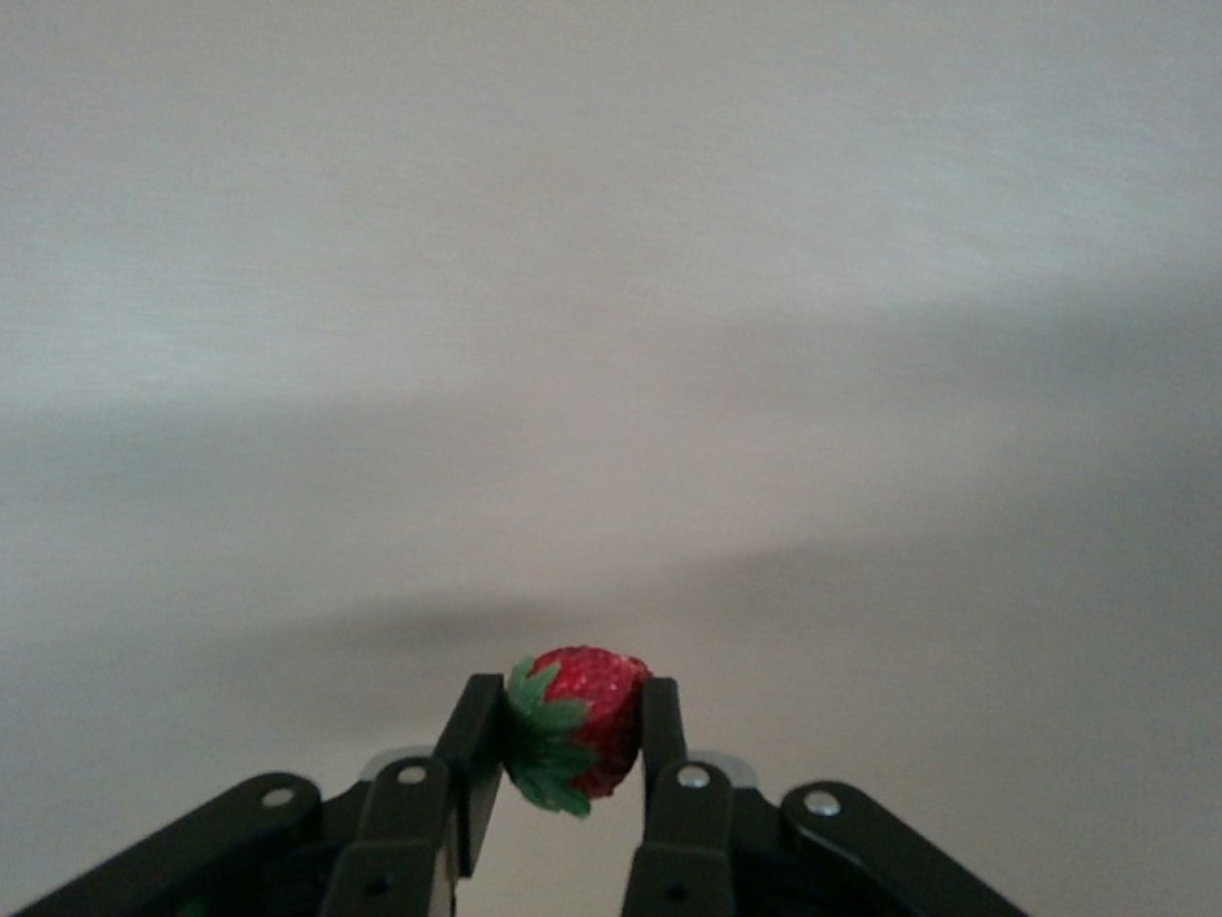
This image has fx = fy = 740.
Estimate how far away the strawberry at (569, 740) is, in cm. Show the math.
Actual size ~ 3.2 cm
Edge pixels: (558, 811), (584, 647)
Size in the image = sqrt((584 - 558)**2 + (811 - 647)**2) = 166 px
Depth = focal length * actual size / size in the image = 740 * 3.2 / 166 = 14.3 cm
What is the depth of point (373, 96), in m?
0.209
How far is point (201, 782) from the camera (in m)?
0.246
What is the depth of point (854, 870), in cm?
9.6
